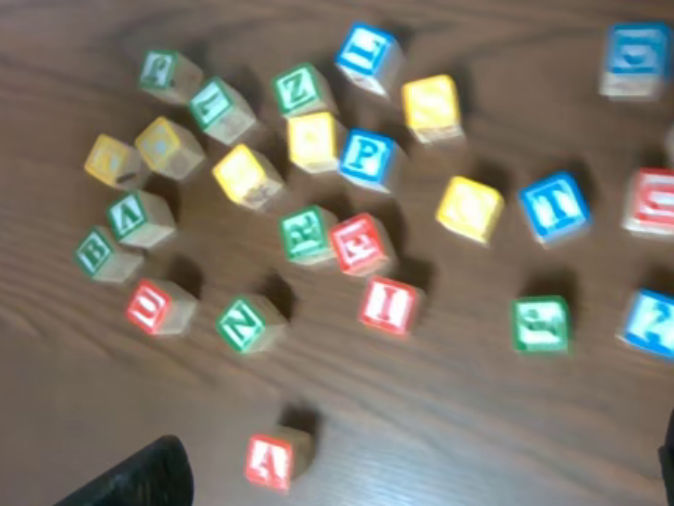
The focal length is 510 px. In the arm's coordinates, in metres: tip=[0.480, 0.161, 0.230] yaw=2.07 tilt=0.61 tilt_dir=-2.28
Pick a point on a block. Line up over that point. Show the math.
Block: at (638, 46)
Where the gripper would land: (501, 384)
Offset right in the picture: about 0.084 m
Offset up in the picture: about 0.192 m
Picture right, in the arm's axes = (cos(yaw), sin(yaw)) = (cos(2.07), sin(2.07)) = (-0.479, 0.878)
Picture up, in the arm's axes = (-sin(yaw), cos(yaw)) = (-0.878, -0.479)
Move = offset right * picture right + offset up * picture up = 0.084 * (-0.479, 0.878) + 0.192 * (-0.878, -0.479) = (-0.209, -0.018) m
Goal = tip + move = (0.480, 0.161) + (-0.209, -0.018) = (0.271, 0.143) m
Length of the move = sqrt((-0.209)^2 + (-0.018)^2) = 0.210 m
Lined up before moving (within 0.02 m)? 0.210 >= 0.02, so no
